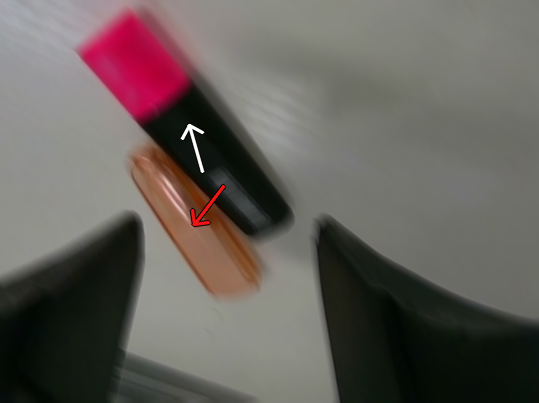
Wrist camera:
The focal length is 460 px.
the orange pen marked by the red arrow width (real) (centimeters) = 2.4
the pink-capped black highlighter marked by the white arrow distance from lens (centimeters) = 16.8
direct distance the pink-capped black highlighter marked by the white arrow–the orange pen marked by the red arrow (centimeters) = 4.9
